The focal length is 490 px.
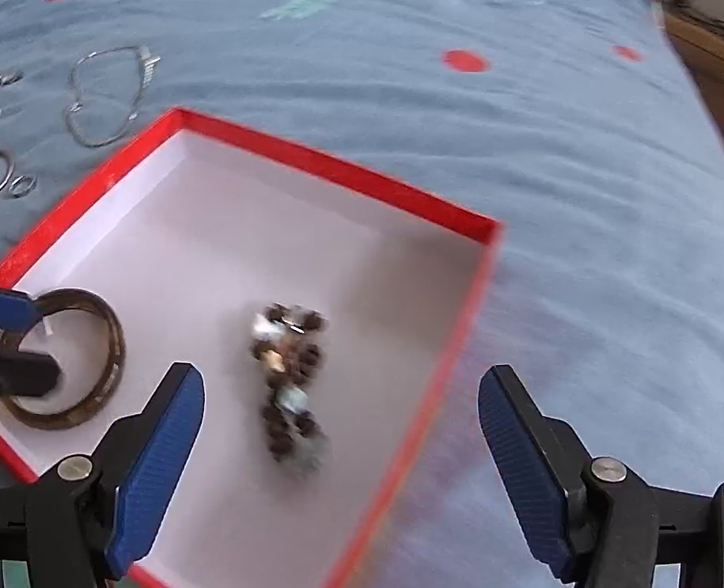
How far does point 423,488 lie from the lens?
18.4cm

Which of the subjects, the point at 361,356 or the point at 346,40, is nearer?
the point at 361,356

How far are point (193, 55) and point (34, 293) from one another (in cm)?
27.2

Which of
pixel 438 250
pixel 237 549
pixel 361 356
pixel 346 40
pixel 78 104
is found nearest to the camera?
pixel 237 549

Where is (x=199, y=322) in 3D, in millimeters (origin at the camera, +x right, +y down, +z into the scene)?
(-79, 15, 227)

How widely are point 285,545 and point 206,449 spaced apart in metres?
0.053

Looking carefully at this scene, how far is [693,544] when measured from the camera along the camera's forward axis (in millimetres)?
63

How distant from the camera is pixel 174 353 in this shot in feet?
0.710

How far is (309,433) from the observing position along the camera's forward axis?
0.192 meters

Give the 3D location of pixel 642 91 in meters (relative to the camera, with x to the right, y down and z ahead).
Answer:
(0.327, -0.224, 0.461)

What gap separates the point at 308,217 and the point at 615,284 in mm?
183

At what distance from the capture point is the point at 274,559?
0.168 meters

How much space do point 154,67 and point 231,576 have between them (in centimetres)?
38.6

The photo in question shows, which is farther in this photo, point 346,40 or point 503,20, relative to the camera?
point 503,20

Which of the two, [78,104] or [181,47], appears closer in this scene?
[78,104]

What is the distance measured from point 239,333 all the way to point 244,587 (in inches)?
4.58

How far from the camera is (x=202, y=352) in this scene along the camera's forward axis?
0.715 feet

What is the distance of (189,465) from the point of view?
0.617 ft

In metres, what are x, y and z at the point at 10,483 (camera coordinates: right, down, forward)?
(-0.149, 0.087, 0.160)

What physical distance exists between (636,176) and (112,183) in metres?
0.367

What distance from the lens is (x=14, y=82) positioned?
346 mm

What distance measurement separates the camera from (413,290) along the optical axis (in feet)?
0.801

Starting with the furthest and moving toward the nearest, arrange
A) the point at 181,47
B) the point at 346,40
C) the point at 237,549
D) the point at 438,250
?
the point at 346,40 → the point at 181,47 → the point at 438,250 → the point at 237,549
